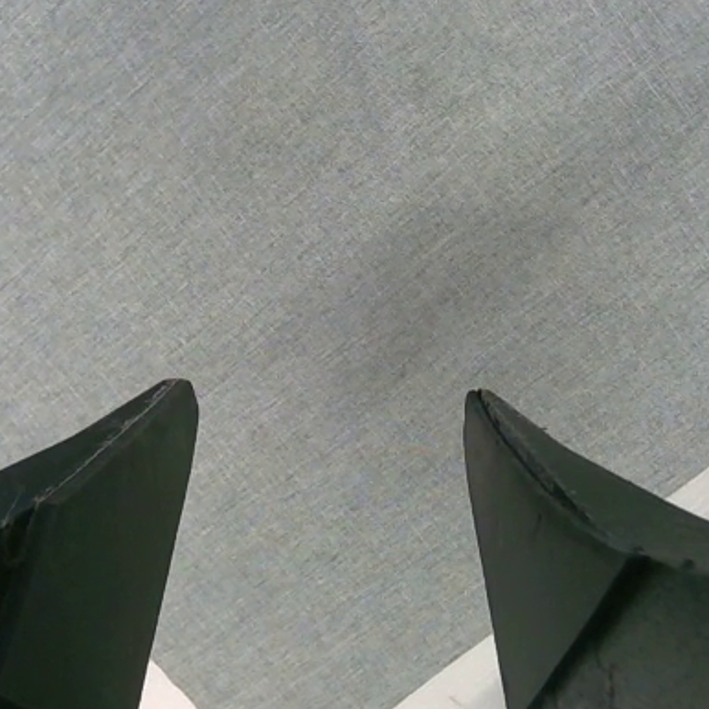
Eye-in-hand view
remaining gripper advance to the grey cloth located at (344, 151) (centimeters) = 14.2
